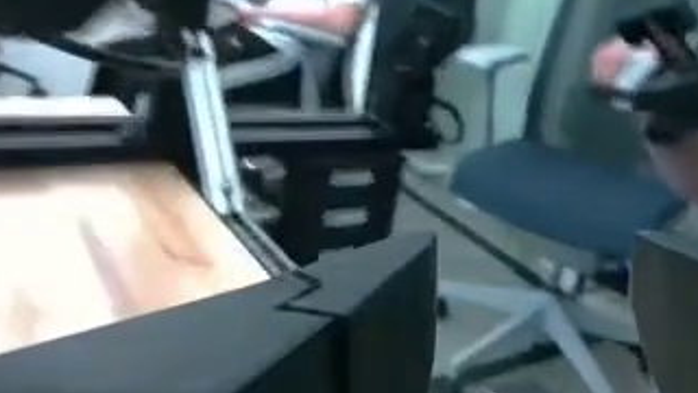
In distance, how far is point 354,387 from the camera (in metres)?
0.07

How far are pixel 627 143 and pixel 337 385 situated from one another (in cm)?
190.9

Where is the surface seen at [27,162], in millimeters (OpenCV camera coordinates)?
(-235, -27, 577)

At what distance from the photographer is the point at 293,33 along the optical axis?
2237 mm

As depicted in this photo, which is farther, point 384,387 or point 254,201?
point 254,201

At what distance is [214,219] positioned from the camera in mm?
536

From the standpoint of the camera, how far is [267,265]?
0.48 meters

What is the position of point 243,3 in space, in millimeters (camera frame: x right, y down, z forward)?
(-344, -651, 2436)

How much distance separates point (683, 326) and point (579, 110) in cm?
191.6

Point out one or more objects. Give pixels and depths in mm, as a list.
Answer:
- table [62,245]: 476 mm

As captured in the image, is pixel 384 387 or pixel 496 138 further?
pixel 496 138

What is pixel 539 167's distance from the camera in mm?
1756

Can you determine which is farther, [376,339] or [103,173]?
[103,173]

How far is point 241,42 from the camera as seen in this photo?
88.60 inches

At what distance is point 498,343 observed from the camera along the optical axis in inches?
71.35

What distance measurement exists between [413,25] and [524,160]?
1.17 m

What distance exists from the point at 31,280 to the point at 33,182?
0.472ft

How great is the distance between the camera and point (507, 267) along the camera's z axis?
2407 millimetres
